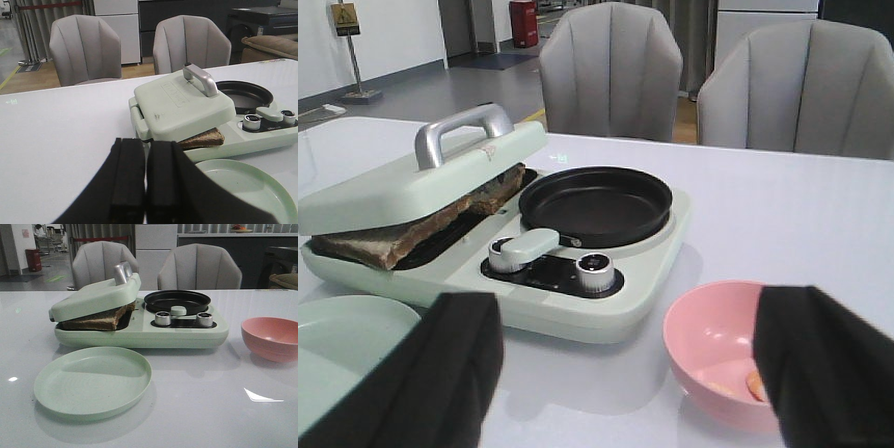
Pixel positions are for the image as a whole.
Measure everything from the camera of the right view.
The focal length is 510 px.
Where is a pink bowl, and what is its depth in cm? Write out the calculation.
Pixel: (702, 339)
Endpoints: (710, 283), (724, 424)
Size in pixels = sqrt((724 - 710)^2 + (424 - 283)^2) = 142 px
Physical size: about 11.3 cm
Depth = focal length * physical size / size in pixels = 510 * 11.3 / 142 = 40.6 cm
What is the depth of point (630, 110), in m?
1.824
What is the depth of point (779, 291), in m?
0.099
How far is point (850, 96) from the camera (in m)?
1.204
